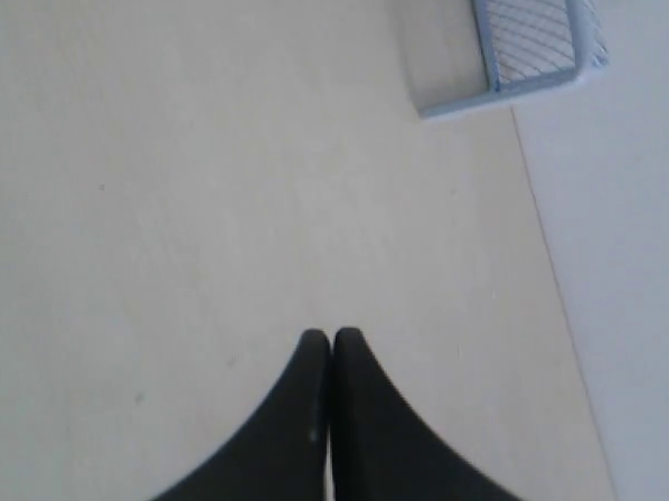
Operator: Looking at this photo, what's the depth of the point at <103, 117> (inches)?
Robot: 10.5 in
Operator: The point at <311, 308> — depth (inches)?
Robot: 13.4 in
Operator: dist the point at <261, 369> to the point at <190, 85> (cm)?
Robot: 16.3 cm
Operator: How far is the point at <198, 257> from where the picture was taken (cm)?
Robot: 29.8 cm
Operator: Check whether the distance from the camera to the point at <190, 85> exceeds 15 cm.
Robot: Yes
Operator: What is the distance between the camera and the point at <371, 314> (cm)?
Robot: 37.0 cm
